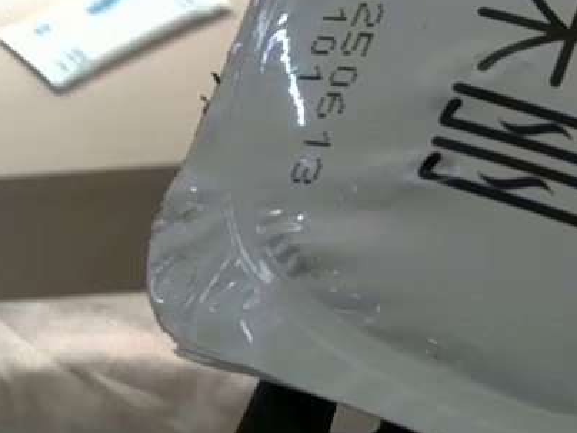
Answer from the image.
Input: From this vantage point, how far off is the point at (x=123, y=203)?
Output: Roughly 52.3 cm from the viewpoint.
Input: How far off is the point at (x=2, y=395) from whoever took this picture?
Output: The point at (x=2, y=395) sits about 88.2 cm away.
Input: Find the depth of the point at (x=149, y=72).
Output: The depth is 57.8 cm.
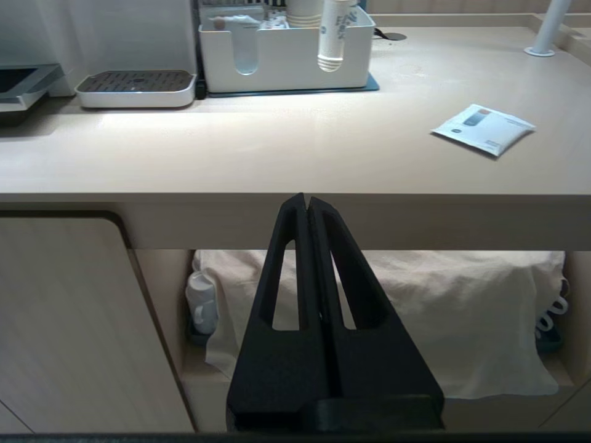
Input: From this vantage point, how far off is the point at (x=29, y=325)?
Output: Roughly 63.4 cm from the viewpoint.
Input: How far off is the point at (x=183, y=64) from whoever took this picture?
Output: The point at (x=183, y=64) sits about 68.2 cm away.
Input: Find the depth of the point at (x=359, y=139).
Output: The depth is 57.4 cm.
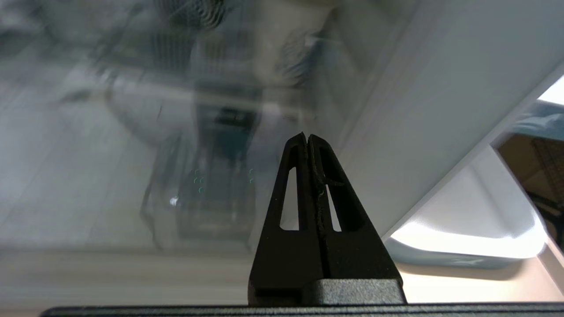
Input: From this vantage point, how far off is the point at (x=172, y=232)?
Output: Roughly 35.8 cm from the viewpoint.
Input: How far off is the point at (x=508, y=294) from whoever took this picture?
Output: The point at (x=508, y=294) sits about 44.3 cm away.
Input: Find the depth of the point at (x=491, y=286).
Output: The depth is 44.6 cm.
